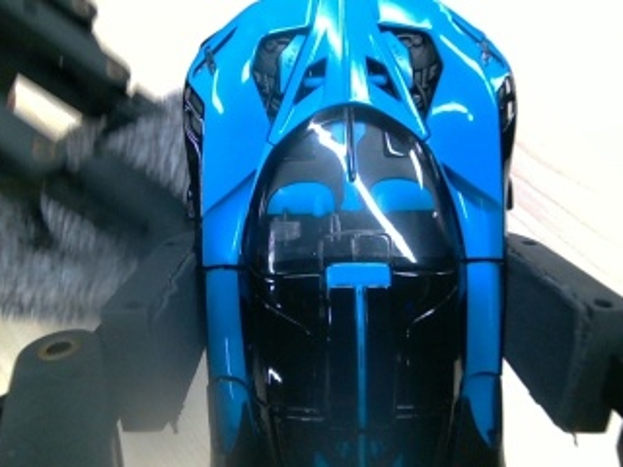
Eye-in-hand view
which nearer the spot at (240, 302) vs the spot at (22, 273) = spot at (240, 302)
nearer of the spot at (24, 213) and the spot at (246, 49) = spot at (246, 49)
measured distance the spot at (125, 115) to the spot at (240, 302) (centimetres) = 7.6
